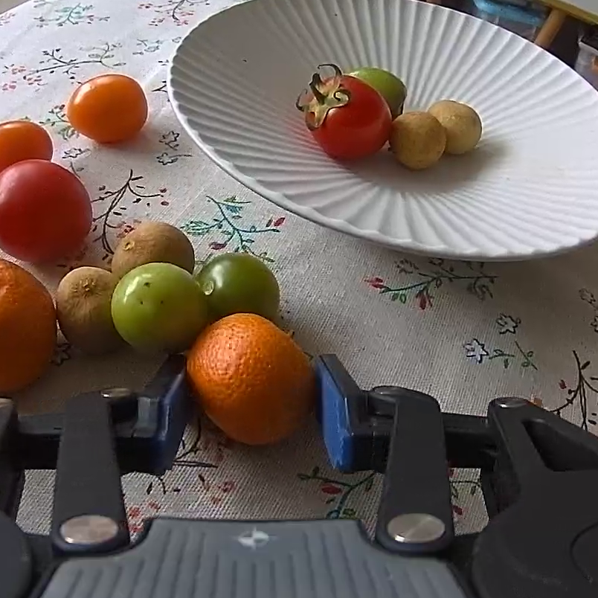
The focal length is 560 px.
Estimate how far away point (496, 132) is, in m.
0.251
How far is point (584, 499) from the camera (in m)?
0.055
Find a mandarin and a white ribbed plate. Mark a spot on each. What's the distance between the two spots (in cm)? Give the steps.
Mandarin: pixel (249, 373), depth ≈ 12.8 cm
White ribbed plate: pixel (551, 175), depth ≈ 21.4 cm
Offset in the image plane ≈ 14.3 cm
Depth offset = 21.4 - 12.8 = 8.6 cm
Straight-line distance = sqrt(offset in the image plane^2 + depth offset^2) = sqrt(14.3^2 + 8.6^2) = 16.7 cm
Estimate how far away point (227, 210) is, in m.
0.226
